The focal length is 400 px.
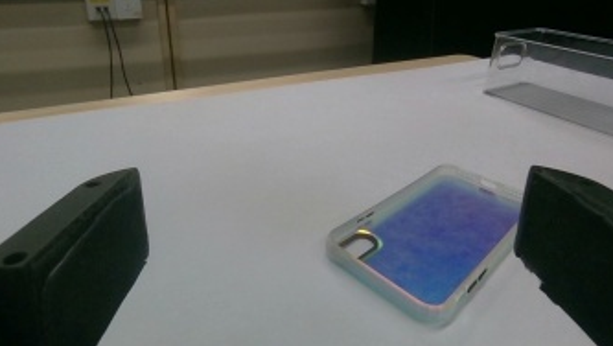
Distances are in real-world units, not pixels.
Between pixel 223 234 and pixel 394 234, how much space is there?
4.18 inches

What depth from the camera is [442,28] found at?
1.350 m

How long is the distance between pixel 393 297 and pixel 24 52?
1410 millimetres

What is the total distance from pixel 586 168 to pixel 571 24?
0.901 m

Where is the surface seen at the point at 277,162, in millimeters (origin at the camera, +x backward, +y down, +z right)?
(-327, -8, -24)

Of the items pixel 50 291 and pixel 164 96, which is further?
pixel 164 96

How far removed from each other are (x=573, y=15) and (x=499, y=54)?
0.761 meters

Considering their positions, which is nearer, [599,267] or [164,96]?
[599,267]

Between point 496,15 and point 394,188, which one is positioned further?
point 496,15

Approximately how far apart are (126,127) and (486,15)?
1193 mm

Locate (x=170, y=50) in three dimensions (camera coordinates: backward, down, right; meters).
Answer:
(-1.451, -0.456, -0.508)

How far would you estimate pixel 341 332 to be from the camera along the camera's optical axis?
0.631 feet

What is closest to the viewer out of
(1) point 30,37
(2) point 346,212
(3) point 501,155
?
(2) point 346,212

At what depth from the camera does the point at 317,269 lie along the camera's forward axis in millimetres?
226

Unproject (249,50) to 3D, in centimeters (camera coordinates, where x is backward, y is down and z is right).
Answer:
(-163.5, -50.8, -23.8)

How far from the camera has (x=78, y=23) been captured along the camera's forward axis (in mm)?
1231

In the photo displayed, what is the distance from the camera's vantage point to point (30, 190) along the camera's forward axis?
273 millimetres

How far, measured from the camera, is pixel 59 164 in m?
0.303

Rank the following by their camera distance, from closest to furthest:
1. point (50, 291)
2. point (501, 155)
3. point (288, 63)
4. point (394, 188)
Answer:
point (50, 291) < point (394, 188) < point (501, 155) < point (288, 63)

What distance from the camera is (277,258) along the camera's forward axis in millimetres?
232

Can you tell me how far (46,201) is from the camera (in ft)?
0.863

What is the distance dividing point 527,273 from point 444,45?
1283 mm

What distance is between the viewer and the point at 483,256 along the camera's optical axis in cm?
24.1
